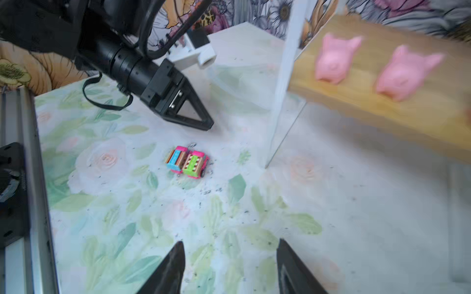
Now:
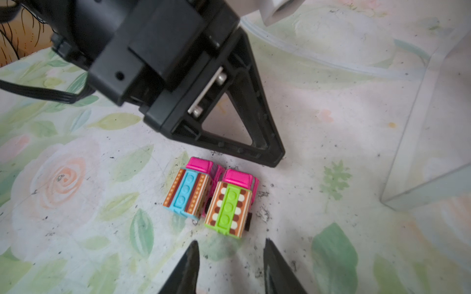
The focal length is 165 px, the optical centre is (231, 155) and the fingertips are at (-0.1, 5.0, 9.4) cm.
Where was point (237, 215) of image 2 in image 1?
[195, 165]
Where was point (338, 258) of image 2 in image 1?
[238, 186]
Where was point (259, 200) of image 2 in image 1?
[209, 166]
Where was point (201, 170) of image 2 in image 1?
[182, 150]
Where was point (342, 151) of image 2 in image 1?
[249, 145]
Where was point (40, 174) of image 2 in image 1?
[91, 157]
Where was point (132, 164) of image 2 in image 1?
[145, 151]
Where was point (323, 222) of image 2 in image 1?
[235, 173]
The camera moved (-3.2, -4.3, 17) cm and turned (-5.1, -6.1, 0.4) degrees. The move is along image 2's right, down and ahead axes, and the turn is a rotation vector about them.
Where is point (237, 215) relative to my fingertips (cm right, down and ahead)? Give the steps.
Same point in image 1: (195, 165)
Lens distortion: small
Without the rotation = (195, 165) rotated by (5.1, 6.1, -0.4) degrees = (213, 150)
Parallax in y = 150 − 215 = -65 px
Pixels from centre = 150 − 155 = -5 px
Depth = (focal length × move down − pixels from centre × move ahead) ÷ parallax = (165 × (-4.3) − (-5) × 17) ÷ (-65) = (-709.5 − (-85)) ÷ (-65) = -624.5 ÷ (-65) = 9.6 cm
Right of the camera ≈ 0.4 cm
Down from the camera ≈ 3.3 cm
From the fingertips = (right, down, depth) − fingertips = (0.4, 3.3, 9.6) − (-0.1, 5.0, 9.4) = (0.5, -1.7, 0.2) cm
If I closed now, would that point be between the fingertips? maybe
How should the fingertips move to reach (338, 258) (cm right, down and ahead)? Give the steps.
Same point in image 1: (238, 186)
Lens distortion: small
Without the rotation = (238, 186) rotated by (5.1, 6.1, -0.4) degrees = (256, 171)
Parallax in y = 171 − 258 = -87 px
Pixels from centre = 171 − 155 = 16 px
Depth = (focal length × move down − pixels from centre × move ahead) ÷ parallax = (165 × (-4.3) − 16 × 17) ÷ (-87) = (-709.5 − 272) ÷ (-87) = -981.5 ÷ (-87) = 11.3 cm
Right of the camera ≈ 7.4 cm
Down from the camera ≈ 6.6 cm
From the fingertips = (right, down, depth) − fingertips = (7.4, 6.6, 11.3) − (-0.1, 5.0, 9.4) = (7.5, 1.6, 1.9) cm
If I closed now, would that point be between the fingertips? no
